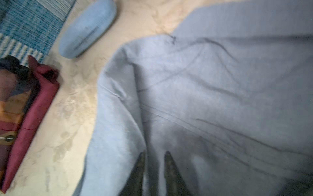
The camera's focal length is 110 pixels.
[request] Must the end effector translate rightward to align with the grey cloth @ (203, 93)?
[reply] Yes.
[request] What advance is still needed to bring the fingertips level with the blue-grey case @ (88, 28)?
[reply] Approx. 18 centimeters.
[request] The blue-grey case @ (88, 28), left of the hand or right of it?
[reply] Confirmed: left.
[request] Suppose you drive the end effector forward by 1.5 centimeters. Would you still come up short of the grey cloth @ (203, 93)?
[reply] Yes.
